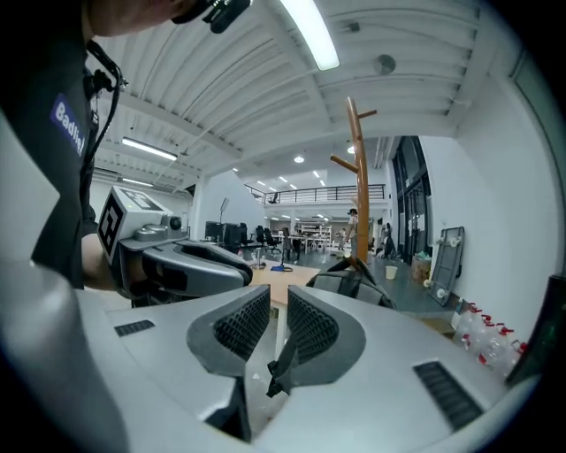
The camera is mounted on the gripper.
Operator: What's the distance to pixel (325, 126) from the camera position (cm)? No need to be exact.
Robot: 175 cm.
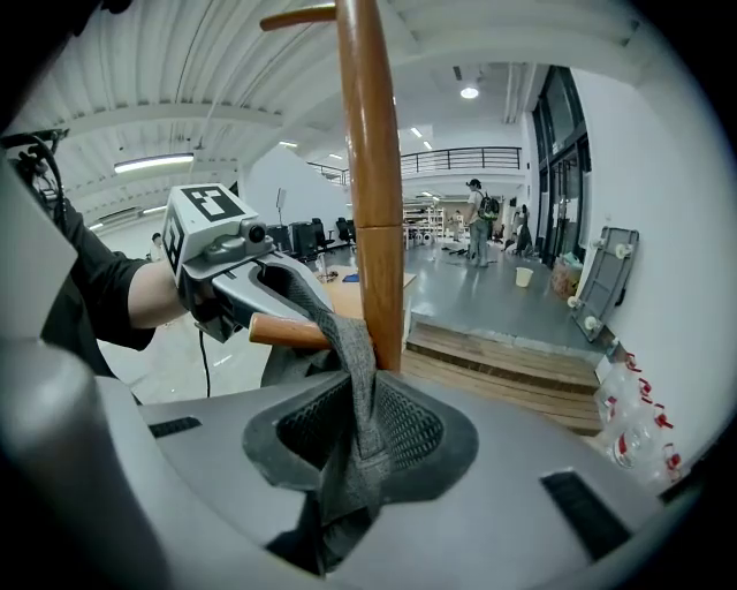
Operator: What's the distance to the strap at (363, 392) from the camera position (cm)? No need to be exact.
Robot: 10 cm.
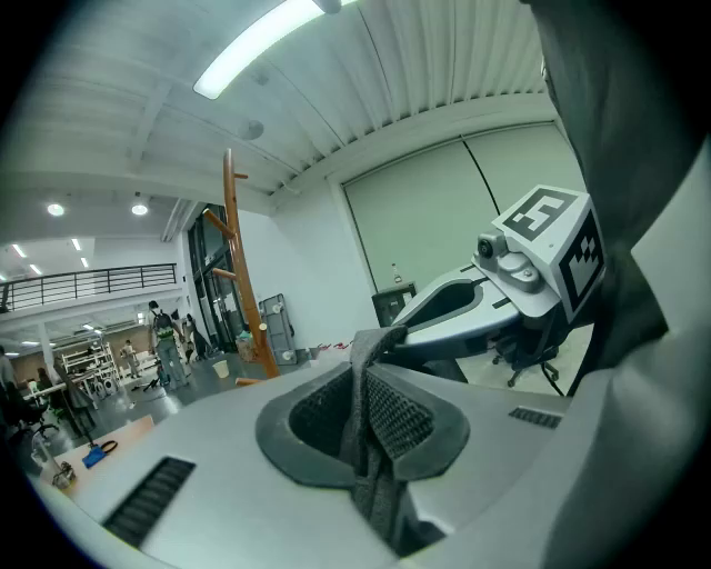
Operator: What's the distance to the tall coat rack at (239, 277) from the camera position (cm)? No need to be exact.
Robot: 36 cm.
